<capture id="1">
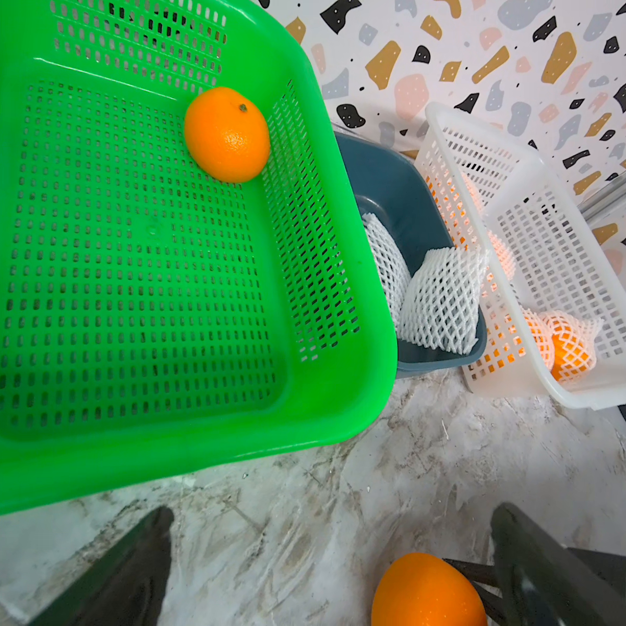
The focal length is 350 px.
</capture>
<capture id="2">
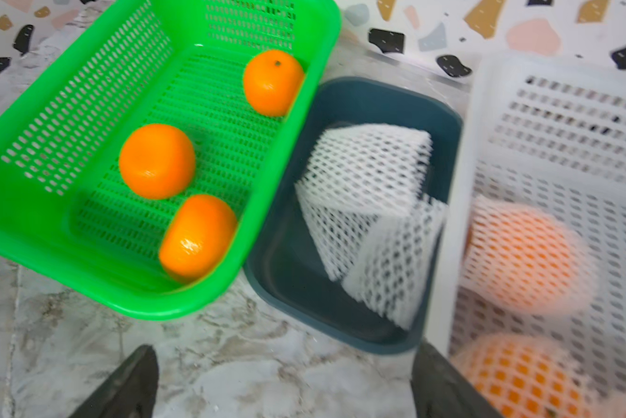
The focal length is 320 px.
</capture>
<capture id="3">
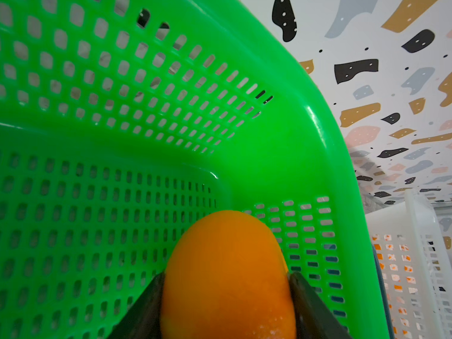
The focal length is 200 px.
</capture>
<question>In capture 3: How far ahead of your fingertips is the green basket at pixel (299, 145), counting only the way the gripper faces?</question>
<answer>5.4 centimeters</answer>
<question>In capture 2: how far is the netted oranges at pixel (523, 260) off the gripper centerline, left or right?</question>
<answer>right by 18.1 centimeters</answer>
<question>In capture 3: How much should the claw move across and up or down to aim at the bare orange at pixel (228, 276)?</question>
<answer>right by 0.1 centimeters, up by 2.0 centimeters</answer>
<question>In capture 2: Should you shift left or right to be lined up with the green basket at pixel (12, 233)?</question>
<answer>left</answer>
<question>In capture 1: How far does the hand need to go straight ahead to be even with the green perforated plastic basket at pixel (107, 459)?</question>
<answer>4.1 centimeters</answer>
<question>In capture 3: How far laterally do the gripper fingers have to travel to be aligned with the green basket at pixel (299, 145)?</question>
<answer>right by 4.5 centimeters</answer>
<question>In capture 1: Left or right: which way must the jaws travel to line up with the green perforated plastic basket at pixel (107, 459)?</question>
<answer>left</answer>
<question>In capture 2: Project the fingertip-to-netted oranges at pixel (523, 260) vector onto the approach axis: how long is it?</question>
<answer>13.0 centimeters</answer>
